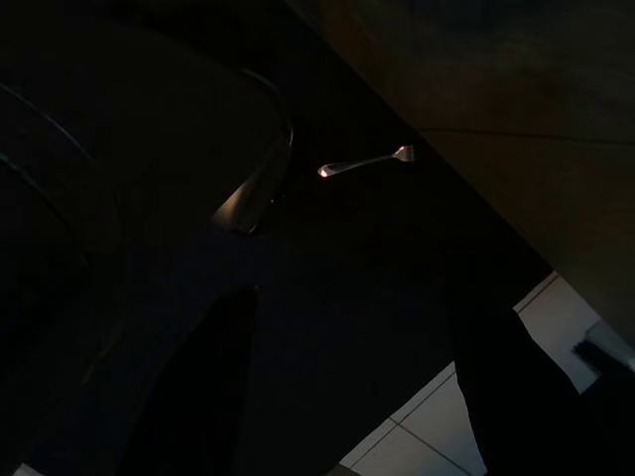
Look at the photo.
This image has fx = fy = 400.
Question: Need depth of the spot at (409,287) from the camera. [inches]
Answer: roughly 24.7in

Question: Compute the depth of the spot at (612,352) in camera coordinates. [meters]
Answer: roughly 0.691m

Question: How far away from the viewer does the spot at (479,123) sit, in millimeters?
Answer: roughly 293mm

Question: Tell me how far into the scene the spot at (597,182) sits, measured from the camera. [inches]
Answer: roughly 9.2in

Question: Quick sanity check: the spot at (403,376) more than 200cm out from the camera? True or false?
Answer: false

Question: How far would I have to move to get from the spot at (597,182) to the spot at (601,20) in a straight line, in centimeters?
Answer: roughly 13.1cm

